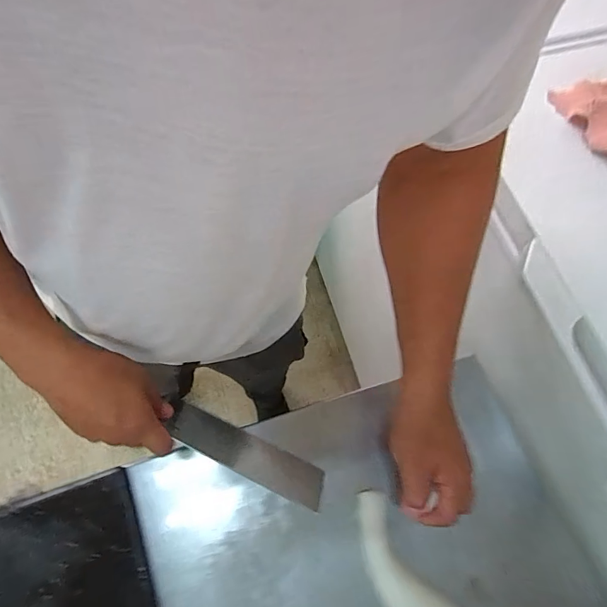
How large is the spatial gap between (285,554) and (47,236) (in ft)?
1.29

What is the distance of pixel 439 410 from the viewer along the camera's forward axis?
0.39 meters

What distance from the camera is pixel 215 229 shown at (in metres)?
0.23

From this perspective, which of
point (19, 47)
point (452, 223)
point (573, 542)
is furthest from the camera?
point (573, 542)

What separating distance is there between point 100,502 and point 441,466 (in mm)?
361

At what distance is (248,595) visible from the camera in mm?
397

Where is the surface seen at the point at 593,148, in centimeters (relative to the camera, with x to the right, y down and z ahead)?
(32.0, -17.0, 50.3)

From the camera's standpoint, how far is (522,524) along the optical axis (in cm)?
51.7

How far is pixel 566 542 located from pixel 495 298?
29.6cm

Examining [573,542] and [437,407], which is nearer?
[437,407]

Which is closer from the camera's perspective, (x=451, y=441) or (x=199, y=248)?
(x=199, y=248)

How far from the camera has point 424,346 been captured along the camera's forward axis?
0.39 m

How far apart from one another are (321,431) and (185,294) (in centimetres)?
25.9

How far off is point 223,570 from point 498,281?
0.47 m

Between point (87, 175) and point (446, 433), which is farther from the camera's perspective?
point (446, 433)

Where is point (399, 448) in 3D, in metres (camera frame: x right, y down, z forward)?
(0.091, 0.142, 0.388)

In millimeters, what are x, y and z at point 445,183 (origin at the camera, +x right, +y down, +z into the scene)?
(116, -98, 360)

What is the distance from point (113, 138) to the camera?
0.18 m

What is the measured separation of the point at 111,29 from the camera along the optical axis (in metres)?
0.15

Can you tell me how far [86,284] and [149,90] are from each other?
0.14 m

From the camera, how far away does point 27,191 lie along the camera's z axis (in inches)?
7.39

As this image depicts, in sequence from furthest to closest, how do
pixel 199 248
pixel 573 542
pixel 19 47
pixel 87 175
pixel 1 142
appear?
pixel 573 542 → pixel 199 248 → pixel 87 175 → pixel 1 142 → pixel 19 47

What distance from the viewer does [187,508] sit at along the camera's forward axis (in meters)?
0.43
